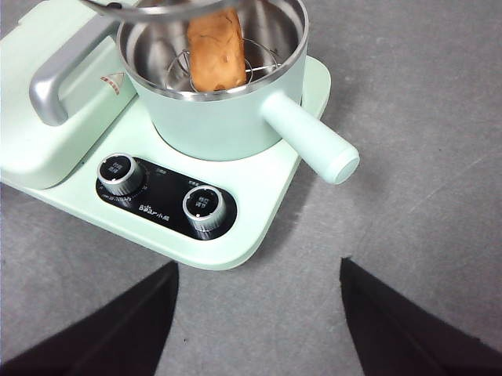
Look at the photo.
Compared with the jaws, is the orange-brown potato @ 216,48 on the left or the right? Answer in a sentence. Measured against the claw, the orange-brown potato @ 216,48 lies left.
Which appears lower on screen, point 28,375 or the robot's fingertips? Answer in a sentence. In the picture, point 28,375 appears lower than the robot's fingertips.
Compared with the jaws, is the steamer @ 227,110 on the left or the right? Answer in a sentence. Measured against the claw, the steamer @ 227,110 lies left.
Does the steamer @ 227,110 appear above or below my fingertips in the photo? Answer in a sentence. In the photo, the steamer @ 227,110 is above the fingertips.
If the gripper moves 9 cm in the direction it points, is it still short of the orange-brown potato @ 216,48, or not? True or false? true
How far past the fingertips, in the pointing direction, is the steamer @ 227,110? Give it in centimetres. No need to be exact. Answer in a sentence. Counting only the direction the gripper points, the steamer @ 227,110 is ahead of the jaw tips by 17 cm.
